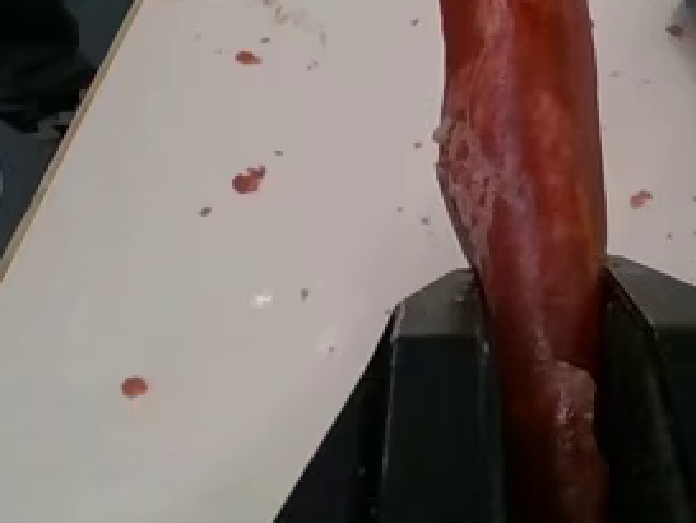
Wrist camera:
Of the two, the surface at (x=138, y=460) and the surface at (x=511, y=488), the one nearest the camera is the surface at (x=511, y=488).
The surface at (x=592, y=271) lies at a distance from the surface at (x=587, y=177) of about 10 mm.
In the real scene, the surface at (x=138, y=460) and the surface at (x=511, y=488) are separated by 118 mm, point to point.
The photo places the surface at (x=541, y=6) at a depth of 95 mm.
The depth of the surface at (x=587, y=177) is 89 mm.
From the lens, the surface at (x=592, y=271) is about 84 mm away.
